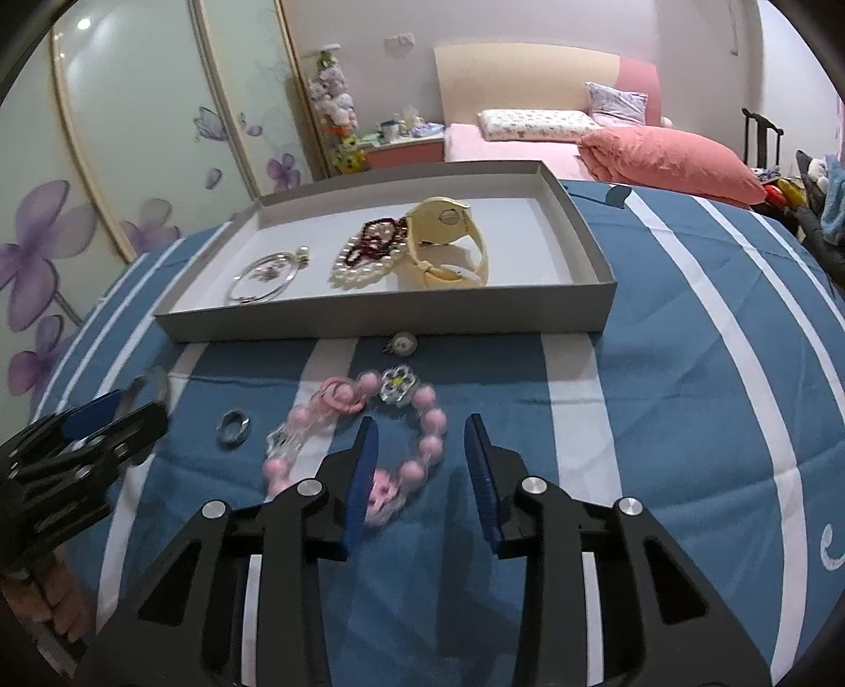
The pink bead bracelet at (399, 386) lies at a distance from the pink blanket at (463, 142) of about 1.660 meters.
